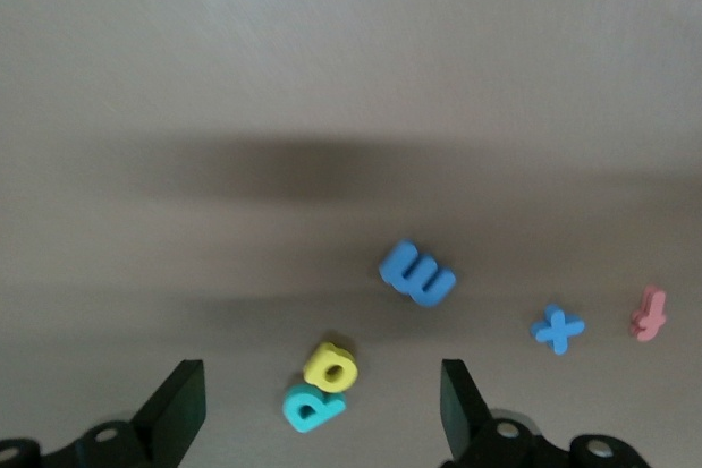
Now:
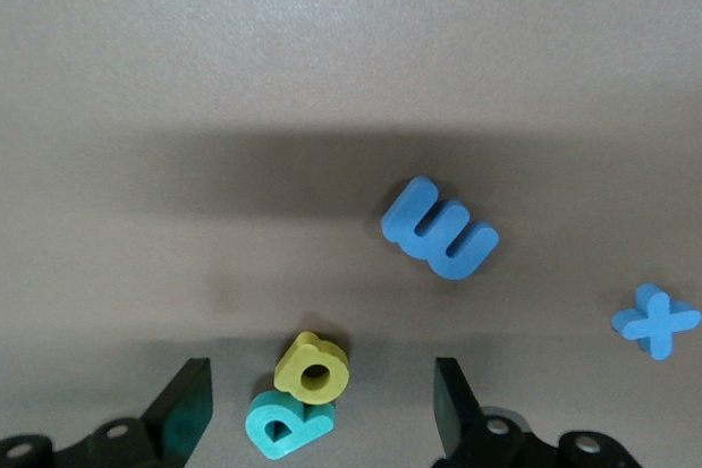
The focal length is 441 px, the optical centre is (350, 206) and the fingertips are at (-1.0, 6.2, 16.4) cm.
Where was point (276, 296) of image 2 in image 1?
[306, 318]
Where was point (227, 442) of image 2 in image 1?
[267, 421]
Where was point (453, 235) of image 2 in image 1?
[426, 278]
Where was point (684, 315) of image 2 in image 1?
[574, 324]
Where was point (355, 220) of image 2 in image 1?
[361, 267]
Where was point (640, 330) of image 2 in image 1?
[546, 335]
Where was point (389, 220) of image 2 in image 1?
[384, 269]
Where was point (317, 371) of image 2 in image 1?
[335, 369]
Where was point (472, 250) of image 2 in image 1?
[439, 287]
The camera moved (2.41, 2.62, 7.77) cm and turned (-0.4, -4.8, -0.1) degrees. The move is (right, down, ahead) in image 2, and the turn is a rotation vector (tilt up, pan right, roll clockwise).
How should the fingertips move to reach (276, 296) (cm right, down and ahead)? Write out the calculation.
Same point in image 1: (306, 318)
Lens distortion: small
Without the rotation = (306, 318) rotated by (0.4, 4.8, 0.1) degrees = (343, 314)
Shift in x = 343 − 276 = 67 px
Pixels from centre = 343 − 350 = -7 px
Depth = (focal length × move right − pixels from centre × move ahead) ÷ shift = (441 × 2.41 − (-7) × 7.77) ÷ 67 = (1062.81 − (-54.39)) ÷ 67 = 1117.2 ÷ 67 = 16.7 cm
Right of the camera = (x − centre x) × depth ÷ focal length = (276 − 350) × 16.7 ÷ 441 = -2.8 cm
Down from the camera = (y − centre y) × depth ÷ focal length = (296 − 206) × 16.7 ÷ 441 = 3.4 cm
From the fingertips = (right, down, depth) − fingertips = (-2.8, 3.4, 16.7) − (-1.0, 6.2, 16.4) = (-1.8, -2.8, 0.3) cm
Between the fingers? no
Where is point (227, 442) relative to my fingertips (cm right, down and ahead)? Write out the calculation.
Same point in image 1: (267, 421)
Lens distortion: small
Without the rotation = (267, 421) rotated by (0.4, 4.8, 0.1) degrees = (305, 415)
Shift in x = 305 − 227 = 78 px
Pixels from centre = 305 − 350 = -45 px
Depth = (focal length × move right − pixels from centre × move ahead) ÷ shift = (441 × 2.41 − (-45) × 7.77) ÷ 78 = (1062.81 − (-349.65)) ÷ 78 = 1412.46 ÷ 78 = 18.1 cm
Right of the camera = (x − centre x) × depth ÷ focal length = (227 − 350) × 18.1 ÷ 441 = -5.0 cm
Down from the camera = (y − centre y) × depth ÷ focal length = (442 − 206) × 18.1 ÷ 441 = 9.7 cm
From the fingertips = (right, down, depth) − fingertips = (-5.0, 9.7, 18.1) − (-1.0, 6.2, 16.4) = (-4.0, 3.5, 1.7) cm
Between the fingers? no
